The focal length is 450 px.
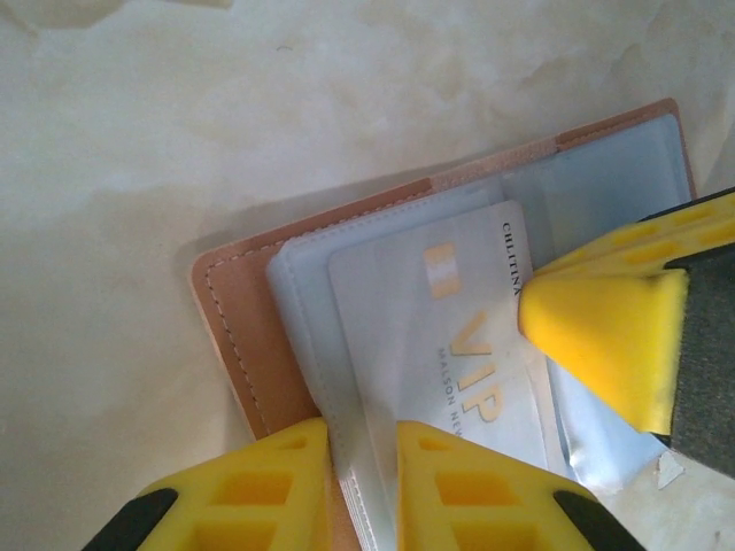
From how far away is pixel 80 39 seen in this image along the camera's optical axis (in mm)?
79

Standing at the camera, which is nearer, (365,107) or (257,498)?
(257,498)

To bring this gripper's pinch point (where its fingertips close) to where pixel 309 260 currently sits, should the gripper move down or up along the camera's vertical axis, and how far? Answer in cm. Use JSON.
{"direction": "up", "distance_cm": 3.8}

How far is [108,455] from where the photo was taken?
0.081 meters

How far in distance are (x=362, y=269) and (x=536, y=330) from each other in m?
0.046

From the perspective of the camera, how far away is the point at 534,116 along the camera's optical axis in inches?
5.01

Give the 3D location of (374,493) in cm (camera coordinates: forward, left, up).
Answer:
(9.6, -0.3, -4.5)

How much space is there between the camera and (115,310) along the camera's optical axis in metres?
0.081

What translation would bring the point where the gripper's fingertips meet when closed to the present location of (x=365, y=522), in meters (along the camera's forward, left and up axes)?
(0.002, 0.000, -0.018)

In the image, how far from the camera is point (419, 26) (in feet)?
0.361

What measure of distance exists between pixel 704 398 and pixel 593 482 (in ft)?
0.208

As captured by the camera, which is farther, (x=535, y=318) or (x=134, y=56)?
(x=535, y=318)

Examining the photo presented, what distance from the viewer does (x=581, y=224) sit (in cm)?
12.3

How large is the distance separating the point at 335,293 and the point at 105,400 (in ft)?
0.152

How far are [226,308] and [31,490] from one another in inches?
1.75

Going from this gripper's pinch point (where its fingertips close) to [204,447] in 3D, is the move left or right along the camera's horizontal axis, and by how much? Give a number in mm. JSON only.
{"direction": "left", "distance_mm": 31}

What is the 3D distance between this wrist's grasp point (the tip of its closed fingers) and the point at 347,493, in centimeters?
1.1

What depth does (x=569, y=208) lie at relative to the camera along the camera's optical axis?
4.74 inches

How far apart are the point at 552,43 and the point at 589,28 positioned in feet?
0.059

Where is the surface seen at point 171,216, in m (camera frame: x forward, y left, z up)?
(0.086, 0.036, 0.012)

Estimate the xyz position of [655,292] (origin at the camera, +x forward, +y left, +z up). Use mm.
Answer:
(78, -52, -2)

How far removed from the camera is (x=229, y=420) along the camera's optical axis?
0.297 feet

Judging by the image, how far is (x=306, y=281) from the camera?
0.087 metres

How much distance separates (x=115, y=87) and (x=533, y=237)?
9.7cm

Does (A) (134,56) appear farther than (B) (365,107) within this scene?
No
